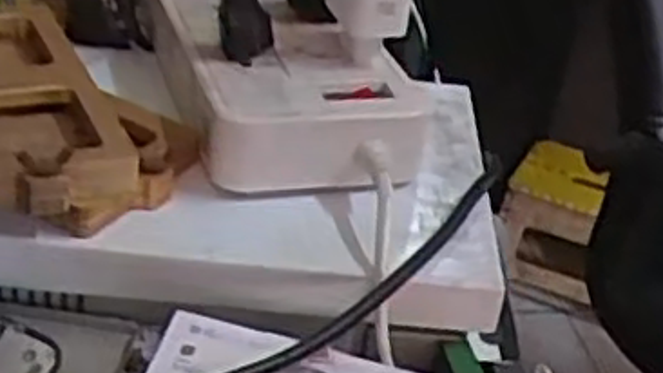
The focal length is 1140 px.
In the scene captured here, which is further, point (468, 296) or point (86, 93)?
point (86, 93)

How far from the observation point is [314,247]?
48.6 centimetres

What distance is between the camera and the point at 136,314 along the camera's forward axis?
0.491m

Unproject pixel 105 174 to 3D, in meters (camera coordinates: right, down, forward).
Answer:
(-0.093, -0.005, 0.473)

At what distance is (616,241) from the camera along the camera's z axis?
108.5 cm

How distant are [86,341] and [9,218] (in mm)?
60

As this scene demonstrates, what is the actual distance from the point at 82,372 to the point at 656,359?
71.4 centimetres

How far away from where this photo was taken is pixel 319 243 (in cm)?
48.8

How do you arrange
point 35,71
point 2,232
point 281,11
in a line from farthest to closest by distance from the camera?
1. point 281,11
2. point 35,71
3. point 2,232

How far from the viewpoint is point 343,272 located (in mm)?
476

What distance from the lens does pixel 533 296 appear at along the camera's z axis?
2051 millimetres

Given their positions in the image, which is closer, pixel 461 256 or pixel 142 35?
pixel 461 256

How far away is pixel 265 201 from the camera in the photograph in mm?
508

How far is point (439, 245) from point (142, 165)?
0.133 m

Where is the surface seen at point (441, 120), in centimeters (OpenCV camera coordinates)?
(5.8, -3.5, 60.0)

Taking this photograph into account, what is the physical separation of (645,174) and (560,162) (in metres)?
1.041

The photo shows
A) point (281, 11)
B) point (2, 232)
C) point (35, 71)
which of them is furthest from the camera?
point (281, 11)

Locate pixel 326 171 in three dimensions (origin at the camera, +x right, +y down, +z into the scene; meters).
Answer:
(-0.002, -0.007, 0.516)

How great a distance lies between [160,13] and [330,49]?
0.357ft

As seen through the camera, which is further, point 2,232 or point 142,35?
point 142,35

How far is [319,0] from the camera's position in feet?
1.938

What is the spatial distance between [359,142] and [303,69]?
6.0cm

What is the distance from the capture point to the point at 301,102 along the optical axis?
1.687 feet
